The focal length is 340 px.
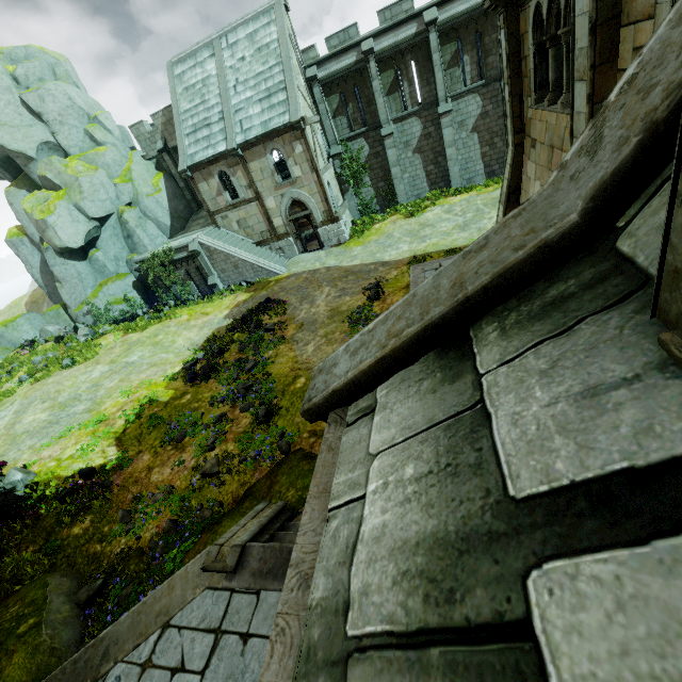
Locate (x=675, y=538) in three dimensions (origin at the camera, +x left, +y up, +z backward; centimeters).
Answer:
(-81, -48, -82)

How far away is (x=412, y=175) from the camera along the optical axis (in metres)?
24.0

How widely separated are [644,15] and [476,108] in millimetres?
21312

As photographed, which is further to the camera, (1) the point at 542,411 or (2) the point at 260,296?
(2) the point at 260,296

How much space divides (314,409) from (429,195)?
24185 mm

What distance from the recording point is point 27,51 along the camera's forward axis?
23656 millimetres

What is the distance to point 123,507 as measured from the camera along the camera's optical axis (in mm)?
9773

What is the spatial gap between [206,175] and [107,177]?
8084 mm

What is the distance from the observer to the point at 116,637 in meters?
5.73

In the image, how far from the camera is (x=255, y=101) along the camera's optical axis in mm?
20234

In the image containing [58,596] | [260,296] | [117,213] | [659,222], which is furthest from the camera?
[117,213]

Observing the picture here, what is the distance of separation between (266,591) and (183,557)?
3.22 meters

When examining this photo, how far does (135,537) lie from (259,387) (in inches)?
214

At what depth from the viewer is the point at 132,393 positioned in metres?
14.4

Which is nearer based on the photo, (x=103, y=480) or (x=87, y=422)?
(x=103, y=480)

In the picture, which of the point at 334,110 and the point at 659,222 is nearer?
the point at 659,222

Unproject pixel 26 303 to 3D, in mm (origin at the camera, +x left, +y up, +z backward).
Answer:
(50674, 6088, -54875)

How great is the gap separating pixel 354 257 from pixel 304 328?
7339mm

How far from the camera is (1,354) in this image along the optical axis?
2314cm

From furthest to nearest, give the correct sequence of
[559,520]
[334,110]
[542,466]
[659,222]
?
[334,110] > [659,222] > [542,466] > [559,520]

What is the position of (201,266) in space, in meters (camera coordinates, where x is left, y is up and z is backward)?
(9.56, 5.09, -23.45)

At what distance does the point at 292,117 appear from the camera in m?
19.0

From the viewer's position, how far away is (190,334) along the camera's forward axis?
19.3m
